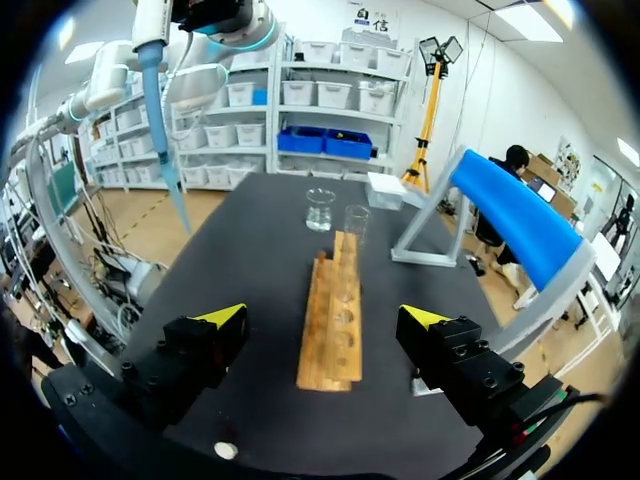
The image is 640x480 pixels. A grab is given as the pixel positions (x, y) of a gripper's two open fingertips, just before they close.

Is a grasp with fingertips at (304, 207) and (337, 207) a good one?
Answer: Yes

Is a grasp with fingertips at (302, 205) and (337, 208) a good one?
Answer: Yes

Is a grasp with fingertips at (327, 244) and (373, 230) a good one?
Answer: Yes

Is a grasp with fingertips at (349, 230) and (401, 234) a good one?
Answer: No

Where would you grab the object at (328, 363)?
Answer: [[334, 229], [372, 236]]

